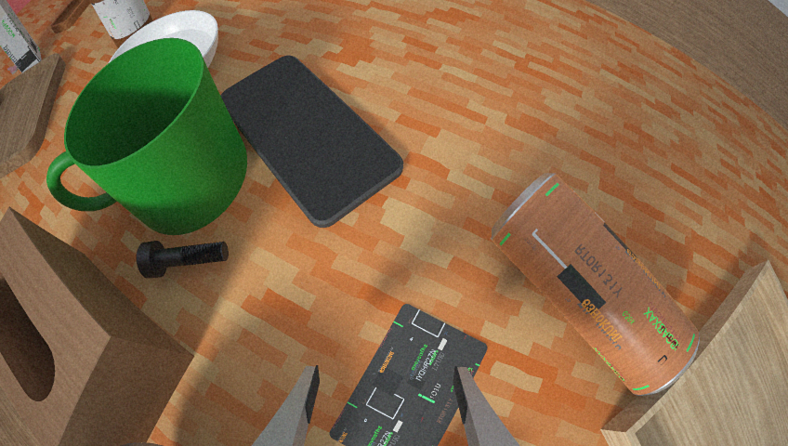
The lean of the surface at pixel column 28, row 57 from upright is 0 degrees.
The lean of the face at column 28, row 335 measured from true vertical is 0 degrees.
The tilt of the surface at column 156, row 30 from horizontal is 68 degrees.
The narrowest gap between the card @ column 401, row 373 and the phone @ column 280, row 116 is 63 millimetres.
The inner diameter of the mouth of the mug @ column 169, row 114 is 90 millimetres.
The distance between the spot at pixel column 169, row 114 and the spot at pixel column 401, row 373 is 238 millimetres.
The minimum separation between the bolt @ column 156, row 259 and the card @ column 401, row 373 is 101 millimetres.
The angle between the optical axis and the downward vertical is 24 degrees.
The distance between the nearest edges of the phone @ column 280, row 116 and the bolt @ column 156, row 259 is 49 millimetres.
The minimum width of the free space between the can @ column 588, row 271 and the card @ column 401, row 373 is 42 millimetres.
